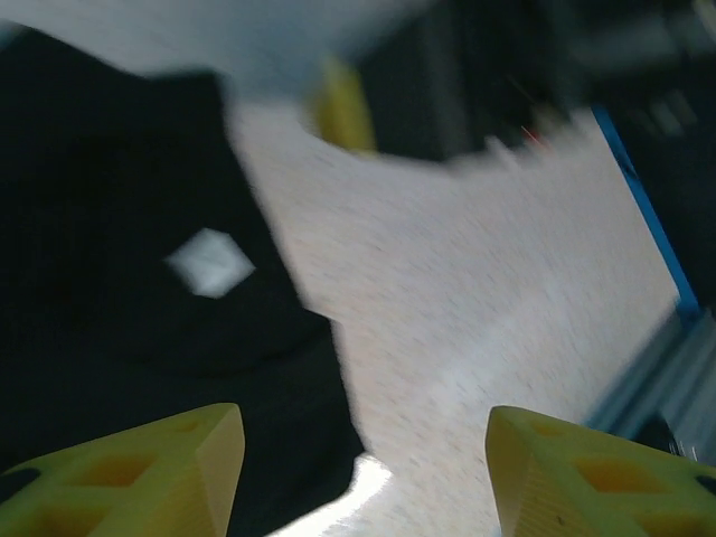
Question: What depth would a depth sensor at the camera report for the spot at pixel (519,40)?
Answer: Maybe 13.2 centimeters.

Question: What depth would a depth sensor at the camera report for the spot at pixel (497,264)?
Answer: Maybe 36.7 centimeters.

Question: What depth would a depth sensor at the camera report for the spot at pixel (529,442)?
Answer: Maybe 7.2 centimeters.

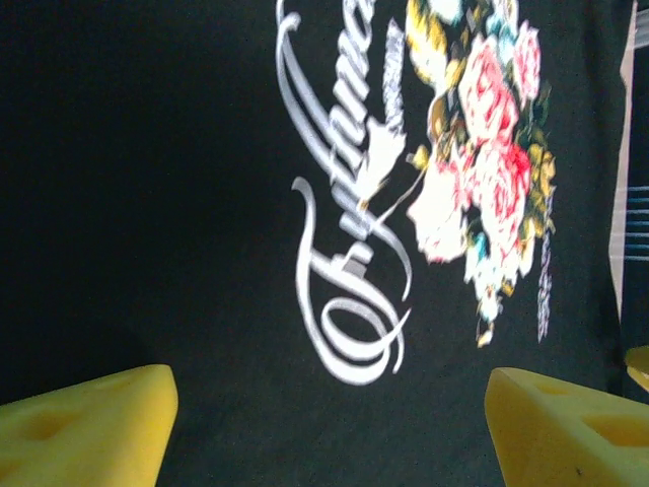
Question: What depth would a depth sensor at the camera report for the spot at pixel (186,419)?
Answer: Maybe 10.3 centimeters.

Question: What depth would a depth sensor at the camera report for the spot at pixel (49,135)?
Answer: Maybe 8.1 centimeters.

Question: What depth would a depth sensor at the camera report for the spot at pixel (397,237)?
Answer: Maybe 16.7 centimeters.

